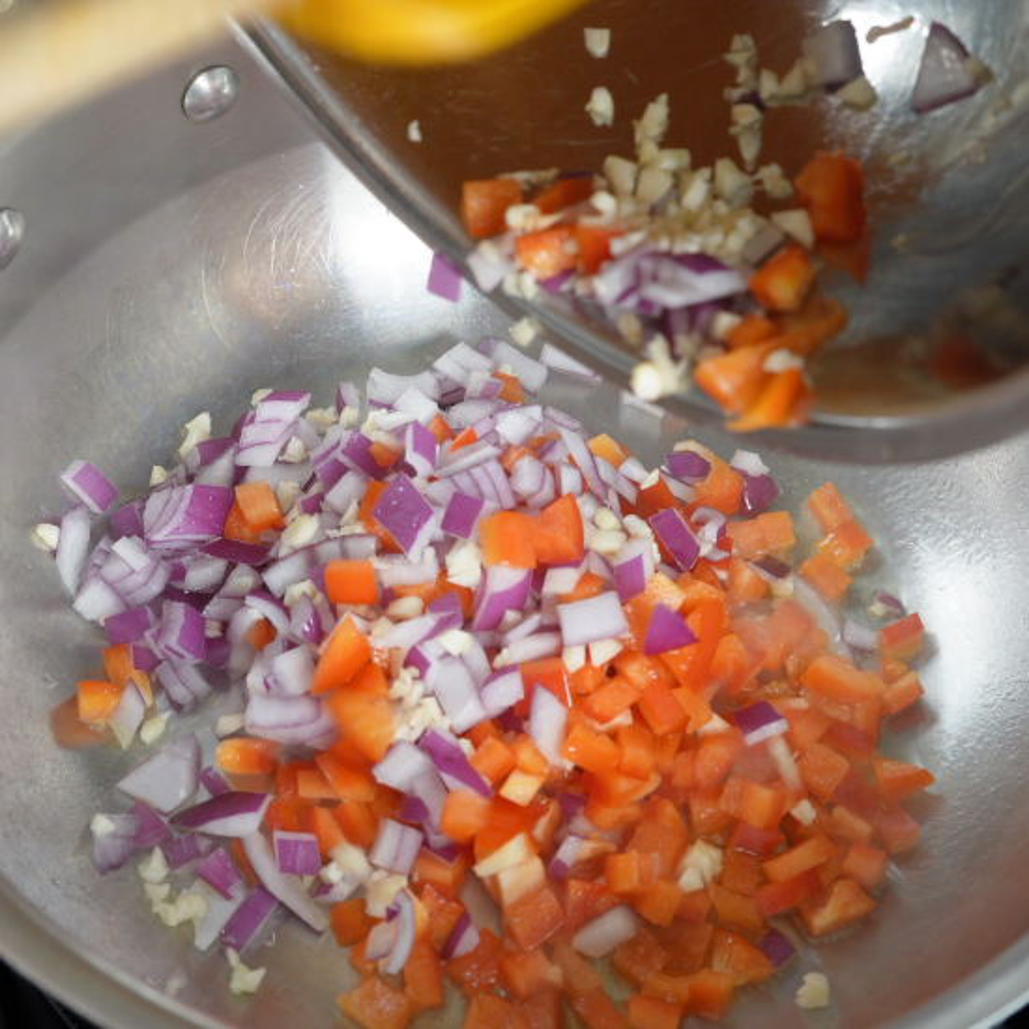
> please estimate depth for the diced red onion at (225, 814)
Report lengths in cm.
42.9 cm.
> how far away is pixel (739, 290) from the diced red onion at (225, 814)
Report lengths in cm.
Looks like 19.5 cm.
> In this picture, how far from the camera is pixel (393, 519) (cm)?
Maybe 44.8 cm.
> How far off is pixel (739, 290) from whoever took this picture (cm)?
34.9 cm, roughly.
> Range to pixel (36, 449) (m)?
0.466 m.
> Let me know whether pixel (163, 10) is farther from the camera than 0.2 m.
Yes
